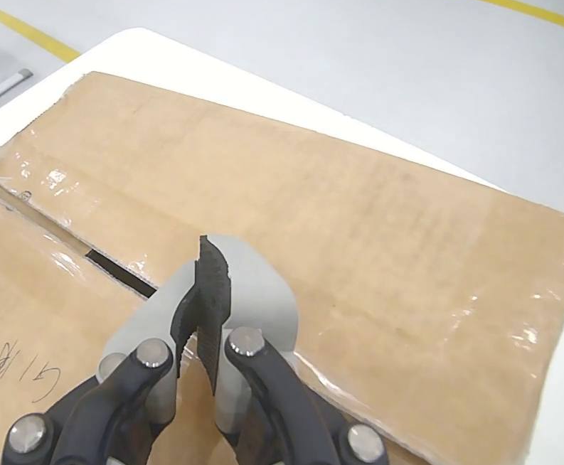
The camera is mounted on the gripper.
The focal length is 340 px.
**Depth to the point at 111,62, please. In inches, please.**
about 22 in

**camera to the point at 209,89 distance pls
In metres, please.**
about 0.49 m

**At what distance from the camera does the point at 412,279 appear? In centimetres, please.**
about 14 cm

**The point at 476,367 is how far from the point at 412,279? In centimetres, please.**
about 4 cm

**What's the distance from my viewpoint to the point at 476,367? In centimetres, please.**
about 12 cm

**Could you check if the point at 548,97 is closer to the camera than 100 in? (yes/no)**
yes

